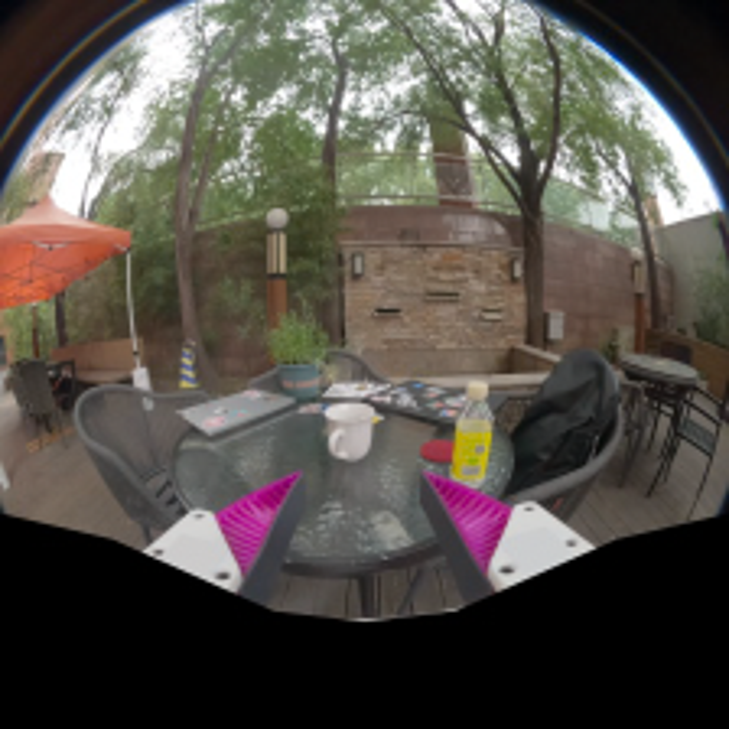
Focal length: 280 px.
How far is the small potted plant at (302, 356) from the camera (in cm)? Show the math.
Real span ≈ 17.2 cm
Edges: (271, 356), (323, 356)
Apparent span = 323 - 271 = 52 px
Distance from the camera = focal length · real span / apparent span = 280 · 17.2 / 52 = 92.6 cm
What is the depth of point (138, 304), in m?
2.94
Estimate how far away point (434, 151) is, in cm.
313.0
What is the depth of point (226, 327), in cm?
328.5
